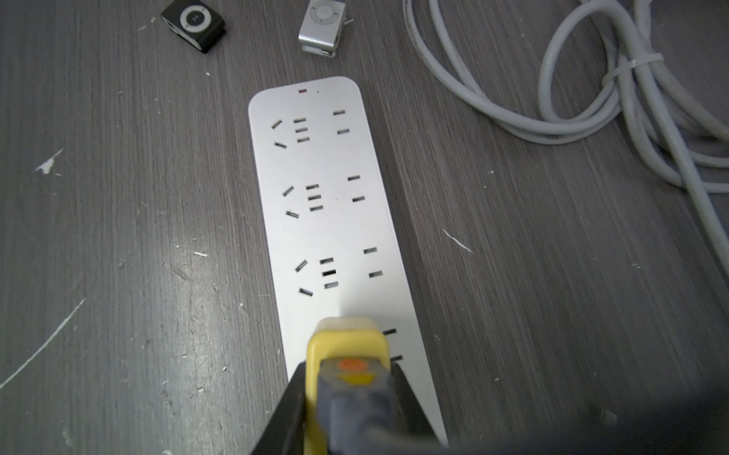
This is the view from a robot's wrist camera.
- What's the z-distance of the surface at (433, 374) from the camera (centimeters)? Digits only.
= 15.6
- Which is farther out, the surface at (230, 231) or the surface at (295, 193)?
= surface at (230, 231)
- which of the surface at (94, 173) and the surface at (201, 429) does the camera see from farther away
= surface at (94, 173)
